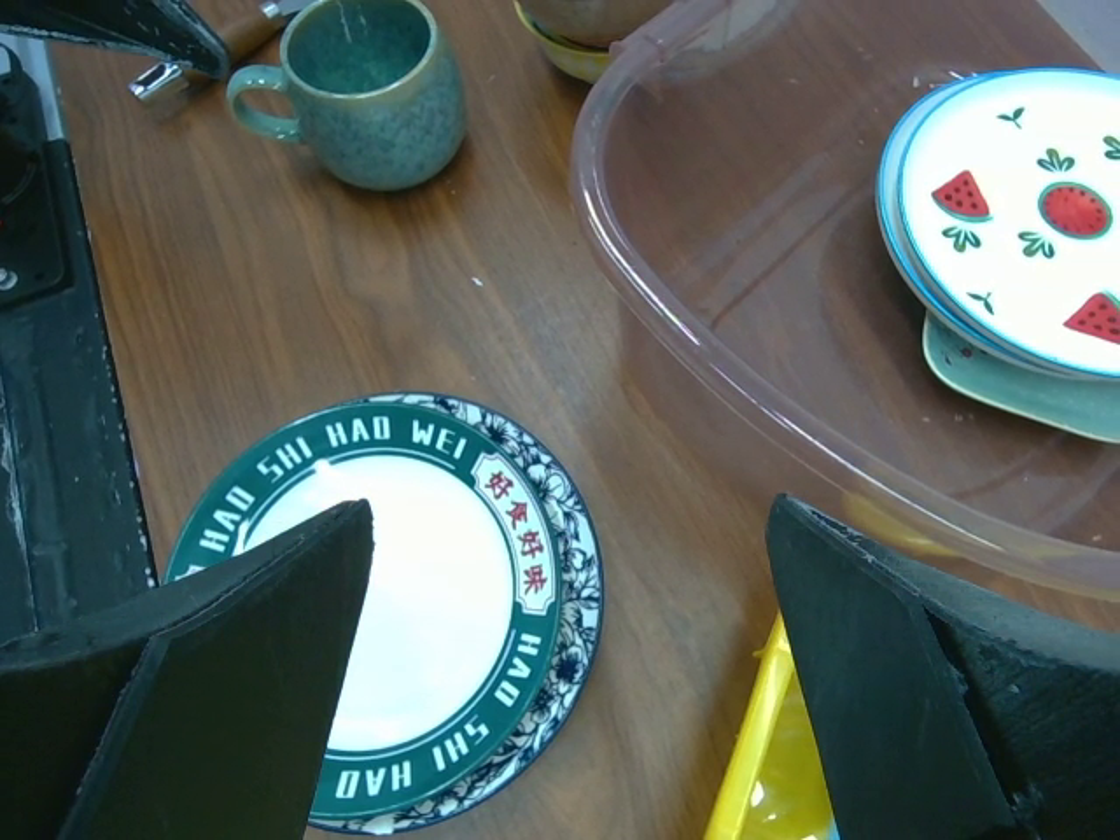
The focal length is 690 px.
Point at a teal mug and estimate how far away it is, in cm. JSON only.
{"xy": [368, 74], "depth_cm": 46.9}
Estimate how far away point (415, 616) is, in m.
0.35
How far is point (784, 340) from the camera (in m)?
0.41
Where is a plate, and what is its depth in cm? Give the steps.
Location: (480, 517)
Edges: (303, 419), (501, 749)
Size in the image = √((501 - 303)² + (749 - 419)²) = 385 px
Real size ≈ 19.7 cm
Depth = focal length · real size / size in the image = 690 · 19.7 / 385 = 35.3 cm
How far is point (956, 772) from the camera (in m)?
0.08
